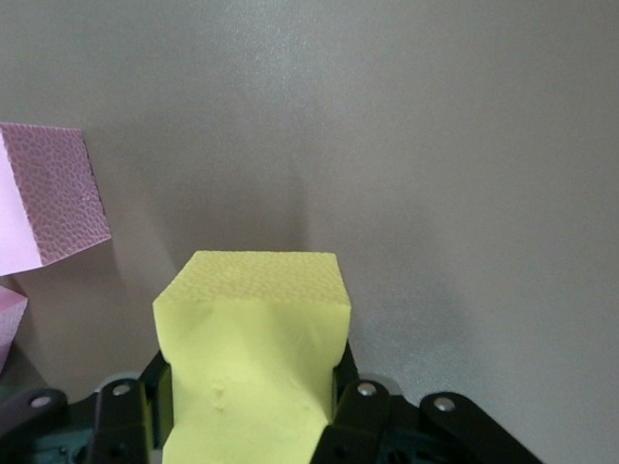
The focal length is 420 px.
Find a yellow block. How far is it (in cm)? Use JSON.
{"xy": [252, 323], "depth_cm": 12.3}
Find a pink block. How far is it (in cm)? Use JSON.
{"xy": [17, 203], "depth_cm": 16.6}
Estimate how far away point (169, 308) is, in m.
0.12
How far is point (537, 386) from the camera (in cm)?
22.5
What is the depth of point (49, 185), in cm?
18.5
